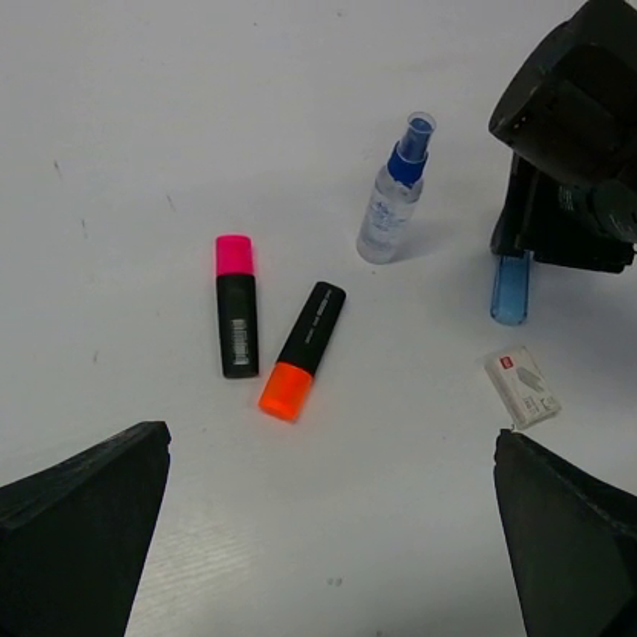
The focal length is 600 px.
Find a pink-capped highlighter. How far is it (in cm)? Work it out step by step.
Location: (235, 248)
Opposite edges: (217, 307), (255, 305)
Span in the image = √((255 - 217)² + (307 - 305)²) = 38 px
Real span ≈ 2.6 cm
Depth = focal length · real span / span in the image = 600 · 2.6 / 38 = 41.1 cm
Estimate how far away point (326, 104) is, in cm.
50.7
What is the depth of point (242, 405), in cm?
39.8
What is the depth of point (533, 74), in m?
0.262
